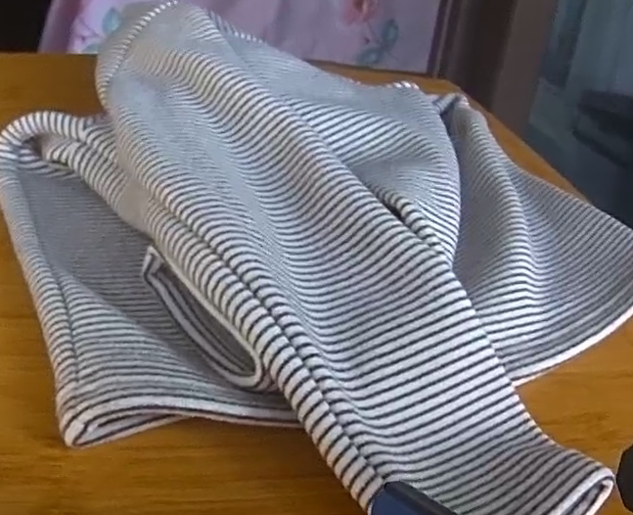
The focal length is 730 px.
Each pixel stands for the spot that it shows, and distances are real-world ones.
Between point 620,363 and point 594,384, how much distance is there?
0.102 feet

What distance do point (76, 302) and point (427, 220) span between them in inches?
6.28

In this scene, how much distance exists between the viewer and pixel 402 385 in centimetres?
25.8

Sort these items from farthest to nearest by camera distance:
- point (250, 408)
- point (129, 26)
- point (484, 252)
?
1. point (129, 26)
2. point (484, 252)
3. point (250, 408)

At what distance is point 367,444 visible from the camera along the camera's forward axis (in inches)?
8.84

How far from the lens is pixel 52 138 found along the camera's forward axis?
14.03 inches

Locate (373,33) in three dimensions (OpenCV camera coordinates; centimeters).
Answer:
(13.6, -47.4, 152.6)

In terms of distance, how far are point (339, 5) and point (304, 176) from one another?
1.235 m

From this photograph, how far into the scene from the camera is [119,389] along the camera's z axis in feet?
0.767

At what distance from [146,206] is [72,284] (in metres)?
0.052

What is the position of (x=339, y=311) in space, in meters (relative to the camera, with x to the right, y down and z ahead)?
(0.009, 0.020, 0.279)

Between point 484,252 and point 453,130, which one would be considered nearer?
point 484,252

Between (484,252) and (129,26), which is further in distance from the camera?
(129,26)

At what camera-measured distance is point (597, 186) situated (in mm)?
1365

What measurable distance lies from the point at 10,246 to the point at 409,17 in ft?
4.488

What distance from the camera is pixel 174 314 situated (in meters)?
0.281

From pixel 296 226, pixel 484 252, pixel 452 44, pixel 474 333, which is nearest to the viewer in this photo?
pixel 474 333

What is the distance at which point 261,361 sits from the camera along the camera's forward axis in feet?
0.803

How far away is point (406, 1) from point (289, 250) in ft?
4.403

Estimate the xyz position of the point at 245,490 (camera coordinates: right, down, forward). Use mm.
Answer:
(-21, 74, 227)

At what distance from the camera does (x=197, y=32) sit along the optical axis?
0.400m

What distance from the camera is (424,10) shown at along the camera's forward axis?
1536 mm
